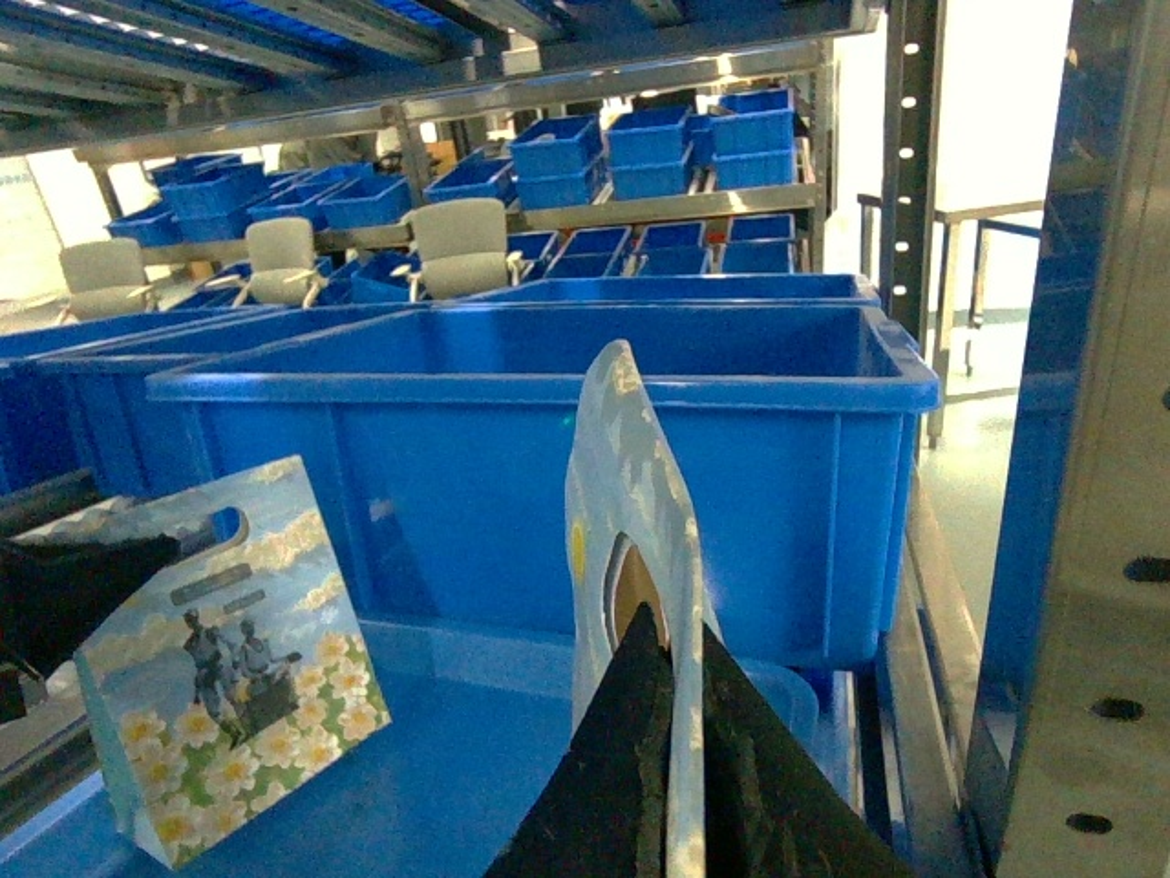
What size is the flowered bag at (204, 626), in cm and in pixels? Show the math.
Physical size ~ 15.4 cm
Edge pixels: (161, 500), (266, 807)
Size in the image = sqrt((266 - 161)**2 + (807 - 500)**2) = 324 px
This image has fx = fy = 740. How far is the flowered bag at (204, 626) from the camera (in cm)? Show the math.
Depth = focal length * physical size / size in the image = 740 * 15.4 / 324 = 35.2 cm
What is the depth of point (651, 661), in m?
0.082
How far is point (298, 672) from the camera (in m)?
0.367
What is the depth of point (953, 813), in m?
0.307
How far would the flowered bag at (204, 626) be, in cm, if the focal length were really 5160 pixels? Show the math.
Depth = focal length * physical size / size in the image = 5160 * 15.4 / 324 = 245.3 cm
